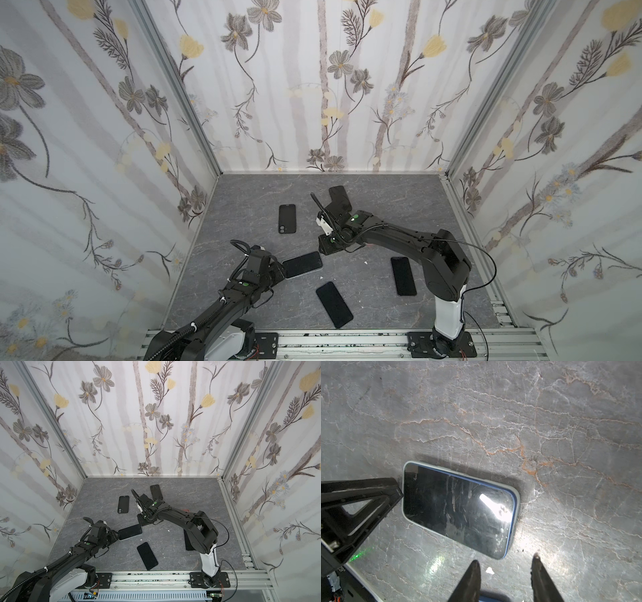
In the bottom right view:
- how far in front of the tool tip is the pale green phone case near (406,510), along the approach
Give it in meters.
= 0.102
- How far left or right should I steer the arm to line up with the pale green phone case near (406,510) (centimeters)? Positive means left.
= +12.6
